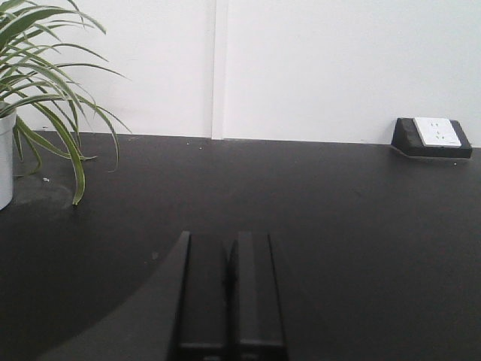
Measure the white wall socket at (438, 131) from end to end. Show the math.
Real size ~ 8.9 cm
Endpoints: (418, 131), (456, 132)
Size in pixels = sqrt((456 - 418)**2 + (132 - 131)**2) = 38 px
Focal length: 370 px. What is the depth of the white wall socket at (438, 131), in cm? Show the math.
Distance = focal length * real size / size in pixels = 370 * 8.9 / 38 = 86.7 cm
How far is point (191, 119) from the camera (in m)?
0.878
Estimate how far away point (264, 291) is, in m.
0.086
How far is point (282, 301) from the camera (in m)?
0.083
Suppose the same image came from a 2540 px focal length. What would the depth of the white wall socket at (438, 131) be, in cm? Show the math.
Distance = focal length * real size / size in pixels = 2540 * 8.9 / 38 = 594.9 cm
